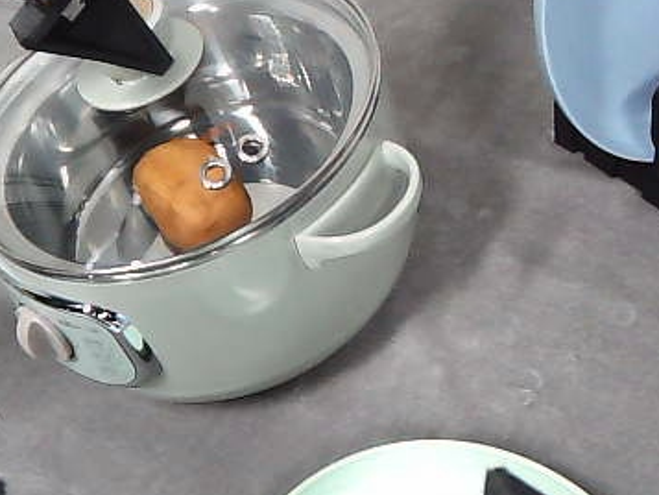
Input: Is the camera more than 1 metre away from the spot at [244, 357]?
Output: Nope
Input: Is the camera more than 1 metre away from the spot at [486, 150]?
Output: Nope
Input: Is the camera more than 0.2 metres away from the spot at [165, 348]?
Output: Yep
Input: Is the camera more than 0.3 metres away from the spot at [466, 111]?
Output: Yep
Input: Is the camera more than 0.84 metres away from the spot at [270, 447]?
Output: Nope
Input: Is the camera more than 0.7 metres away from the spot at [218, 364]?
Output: Nope
